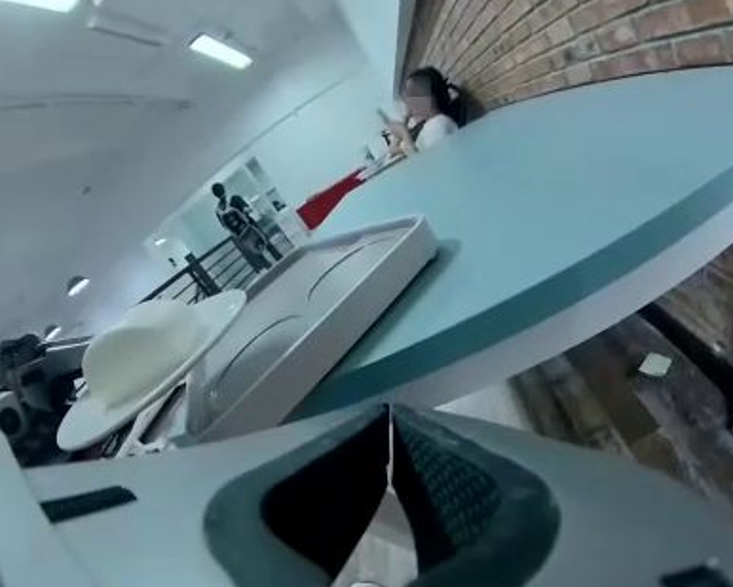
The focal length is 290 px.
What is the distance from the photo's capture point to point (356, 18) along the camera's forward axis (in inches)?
85.45

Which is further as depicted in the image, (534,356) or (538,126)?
(538,126)

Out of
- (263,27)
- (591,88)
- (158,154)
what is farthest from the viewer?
(158,154)

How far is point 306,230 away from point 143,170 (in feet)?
10.869

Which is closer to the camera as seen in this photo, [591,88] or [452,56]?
[591,88]

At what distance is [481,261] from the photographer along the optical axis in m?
0.179

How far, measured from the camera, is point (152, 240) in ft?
15.188

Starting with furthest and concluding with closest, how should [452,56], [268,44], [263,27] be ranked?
[268,44]
[263,27]
[452,56]

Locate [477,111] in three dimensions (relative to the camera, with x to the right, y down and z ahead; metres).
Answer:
(0.601, -1.000, 1.321)

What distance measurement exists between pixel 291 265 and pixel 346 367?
33.7 centimetres

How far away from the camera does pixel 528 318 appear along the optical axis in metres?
0.139

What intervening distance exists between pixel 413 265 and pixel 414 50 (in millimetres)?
2362

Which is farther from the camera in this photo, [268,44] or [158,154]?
[158,154]

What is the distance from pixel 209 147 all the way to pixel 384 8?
4.203 metres

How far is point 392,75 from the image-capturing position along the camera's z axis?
248.5 cm

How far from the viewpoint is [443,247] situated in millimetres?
230

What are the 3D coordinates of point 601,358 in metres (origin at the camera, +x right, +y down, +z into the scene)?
(0.738, 0.223, 0.743)

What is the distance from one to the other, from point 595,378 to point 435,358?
0.889 m

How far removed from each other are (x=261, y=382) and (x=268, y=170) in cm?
510.1

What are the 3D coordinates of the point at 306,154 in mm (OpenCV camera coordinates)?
(-1008, -2240, 4340)

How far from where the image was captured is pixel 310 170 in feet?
14.629

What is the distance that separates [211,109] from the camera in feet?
12.990

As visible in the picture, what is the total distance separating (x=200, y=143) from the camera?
4215 mm
